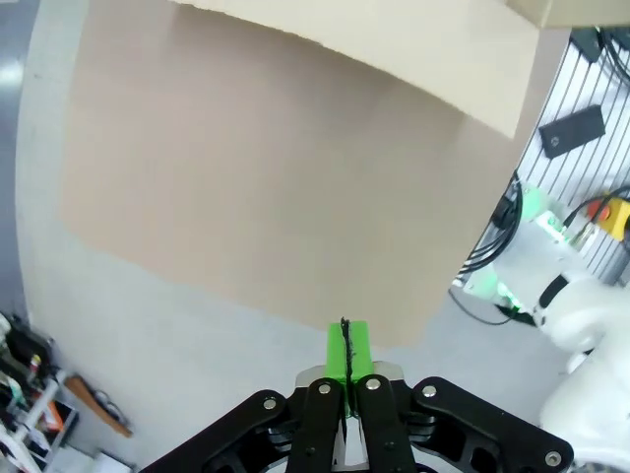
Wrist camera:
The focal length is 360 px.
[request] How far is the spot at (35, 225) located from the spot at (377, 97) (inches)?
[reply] 74.3 in
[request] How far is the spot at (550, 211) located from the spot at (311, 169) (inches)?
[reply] 18.0 in
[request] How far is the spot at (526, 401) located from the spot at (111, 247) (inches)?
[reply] 79.3 in
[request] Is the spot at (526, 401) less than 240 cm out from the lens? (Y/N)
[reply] Y
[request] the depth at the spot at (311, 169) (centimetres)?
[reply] 41.9 cm
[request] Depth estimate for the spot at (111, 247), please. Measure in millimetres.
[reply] 486 mm
